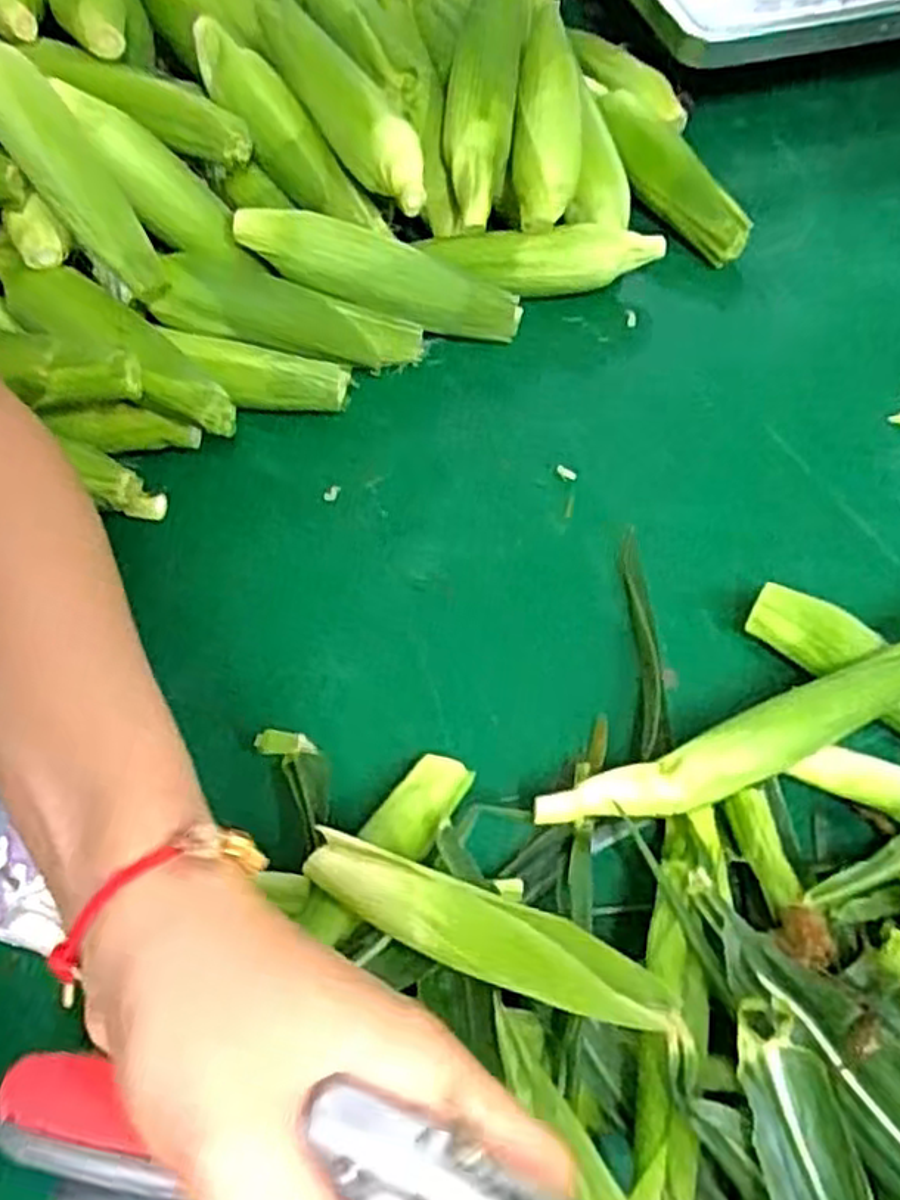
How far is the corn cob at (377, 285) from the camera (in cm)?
72.4
